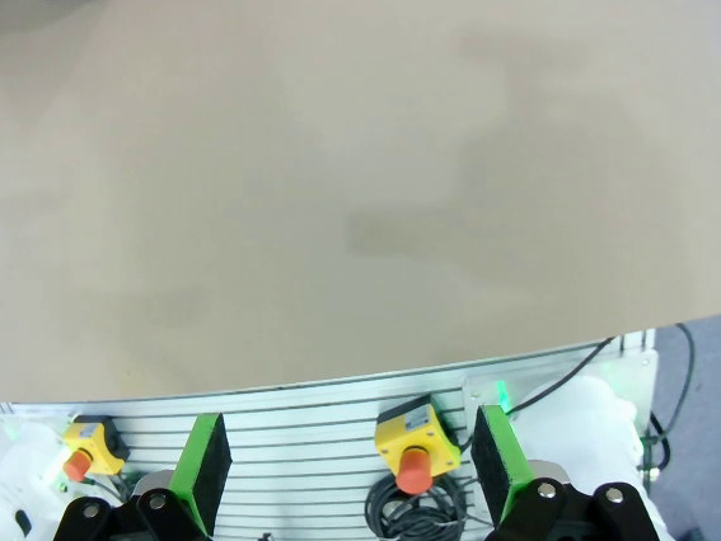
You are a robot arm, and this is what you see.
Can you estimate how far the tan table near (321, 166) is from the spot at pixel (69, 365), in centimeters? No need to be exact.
About 33 centimeters apart.
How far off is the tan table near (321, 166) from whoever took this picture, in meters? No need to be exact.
0.30 meters from the camera.
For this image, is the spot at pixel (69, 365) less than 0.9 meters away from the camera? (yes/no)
Yes.
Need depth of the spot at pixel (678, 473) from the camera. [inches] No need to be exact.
I'd estimate 58 inches.
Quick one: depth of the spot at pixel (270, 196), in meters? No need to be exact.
I'd estimate 0.31 meters.
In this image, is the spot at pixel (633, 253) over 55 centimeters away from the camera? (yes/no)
No.
